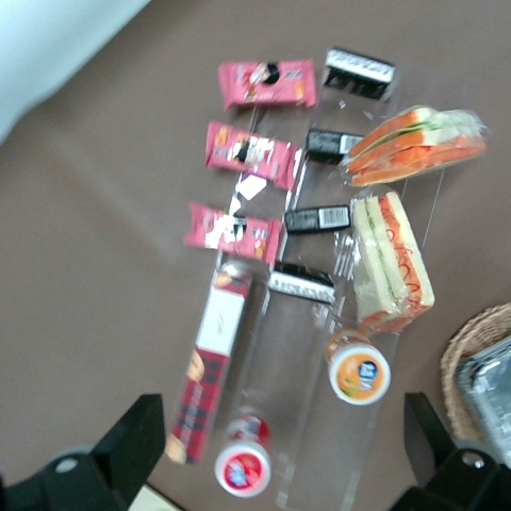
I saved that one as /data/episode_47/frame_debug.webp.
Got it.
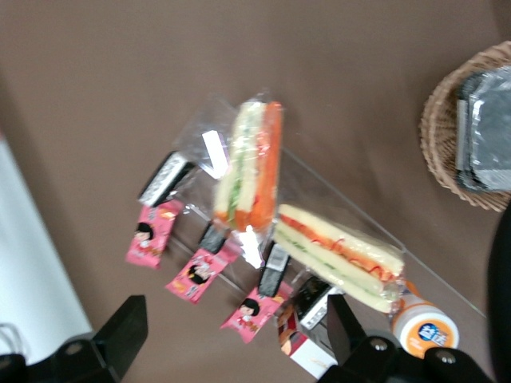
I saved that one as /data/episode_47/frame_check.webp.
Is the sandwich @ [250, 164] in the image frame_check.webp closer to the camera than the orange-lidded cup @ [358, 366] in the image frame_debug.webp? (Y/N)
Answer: Y.
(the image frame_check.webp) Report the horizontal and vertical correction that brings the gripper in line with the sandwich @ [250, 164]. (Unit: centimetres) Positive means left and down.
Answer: +0, -6
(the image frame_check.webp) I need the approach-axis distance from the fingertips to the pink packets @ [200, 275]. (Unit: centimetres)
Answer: 30
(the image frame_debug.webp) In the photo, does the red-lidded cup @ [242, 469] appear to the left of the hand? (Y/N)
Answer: Y.
